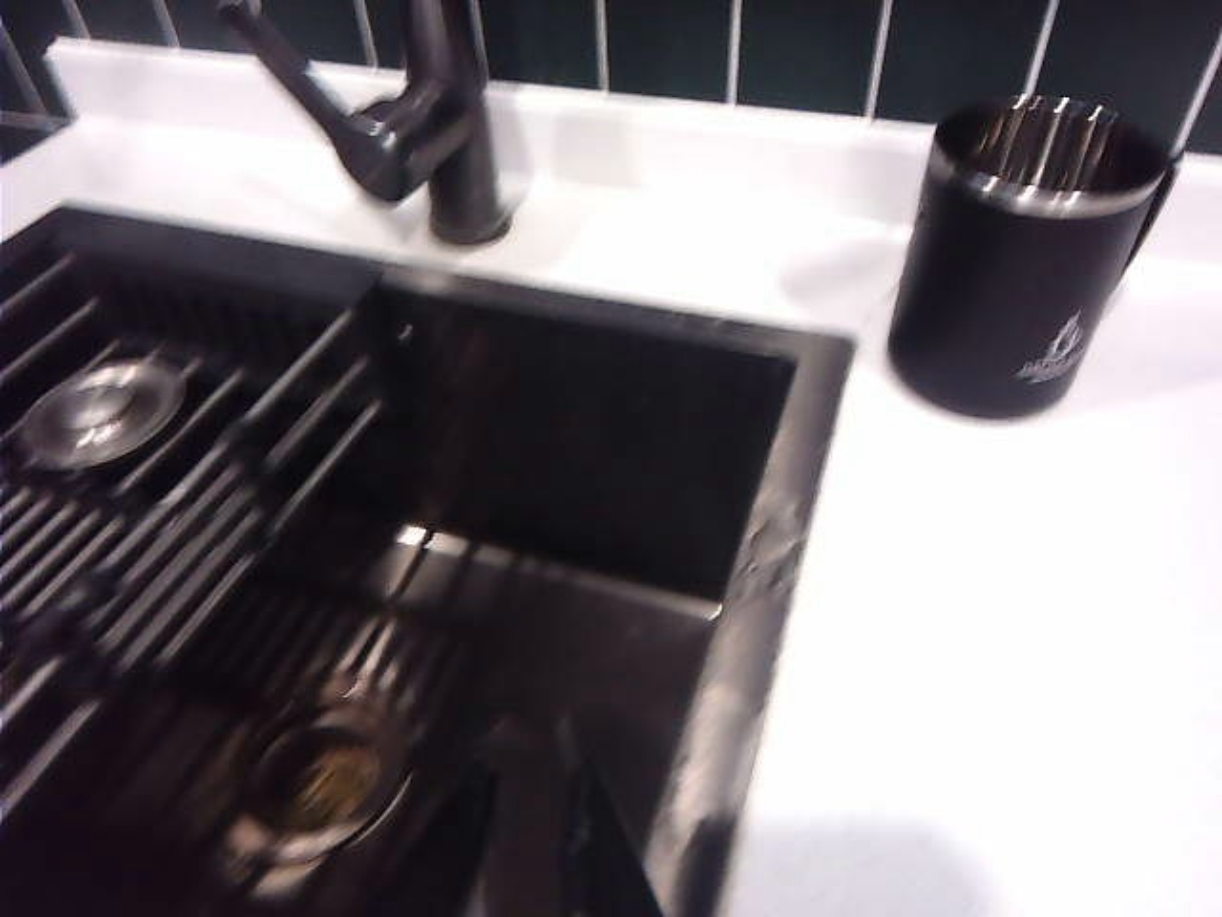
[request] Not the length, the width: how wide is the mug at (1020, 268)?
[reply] 8.3 cm.
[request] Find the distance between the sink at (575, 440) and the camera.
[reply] 50.1 cm.
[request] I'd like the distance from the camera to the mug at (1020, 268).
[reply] 32.6 cm.
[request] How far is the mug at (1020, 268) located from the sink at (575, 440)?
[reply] 25.5 cm.
